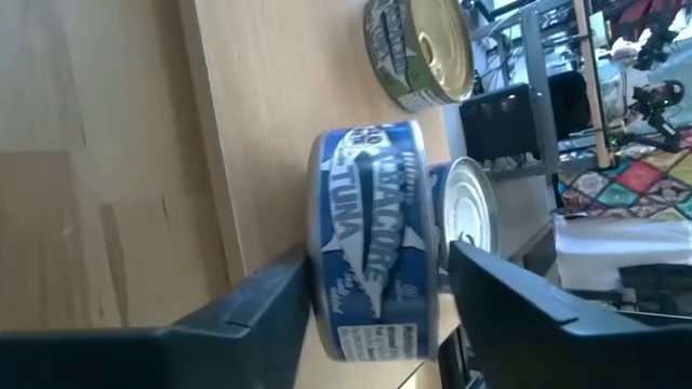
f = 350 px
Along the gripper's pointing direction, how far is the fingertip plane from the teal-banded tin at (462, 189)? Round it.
10 cm forward.
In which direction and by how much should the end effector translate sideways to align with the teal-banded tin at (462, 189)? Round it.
About 5 cm to the right, I think.
